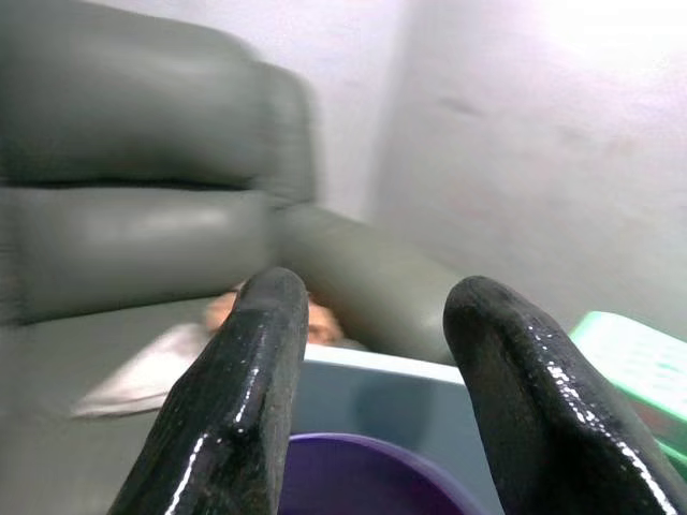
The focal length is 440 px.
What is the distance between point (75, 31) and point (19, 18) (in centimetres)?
9.0

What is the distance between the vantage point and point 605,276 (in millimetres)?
931

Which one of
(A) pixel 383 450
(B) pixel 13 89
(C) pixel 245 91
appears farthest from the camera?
(C) pixel 245 91

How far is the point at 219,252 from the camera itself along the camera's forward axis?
3.042 feet

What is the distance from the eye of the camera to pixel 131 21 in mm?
863

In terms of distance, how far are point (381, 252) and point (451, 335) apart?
0.818 m

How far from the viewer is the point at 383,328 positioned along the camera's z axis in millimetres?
804

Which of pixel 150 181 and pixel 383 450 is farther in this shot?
pixel 150 181

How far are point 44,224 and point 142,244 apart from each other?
0.174 metres

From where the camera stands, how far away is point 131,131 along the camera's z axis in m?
0.836

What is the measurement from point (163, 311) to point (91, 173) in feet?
1.005

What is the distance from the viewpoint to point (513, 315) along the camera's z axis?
0.247 ft

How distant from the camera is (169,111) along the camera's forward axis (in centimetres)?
85.6

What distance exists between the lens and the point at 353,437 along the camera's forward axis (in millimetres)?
452

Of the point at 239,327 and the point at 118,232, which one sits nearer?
the point at 239,327

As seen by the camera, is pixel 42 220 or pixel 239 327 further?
pixel 42 220

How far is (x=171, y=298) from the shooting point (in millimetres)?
894

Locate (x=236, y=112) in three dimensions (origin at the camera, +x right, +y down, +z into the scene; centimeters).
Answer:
(-24.0, -32.0, 93.8)

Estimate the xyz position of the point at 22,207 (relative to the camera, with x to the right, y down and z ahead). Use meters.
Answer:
(-0.611, -0.097, 0.805)

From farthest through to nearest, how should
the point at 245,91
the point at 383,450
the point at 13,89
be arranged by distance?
the point at 245,91, the point at 13,89, the point at 383,450

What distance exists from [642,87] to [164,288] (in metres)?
1.044

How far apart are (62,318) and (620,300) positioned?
1.129 m

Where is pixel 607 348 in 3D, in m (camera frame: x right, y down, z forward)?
(0.420, 0.144, 0.692)
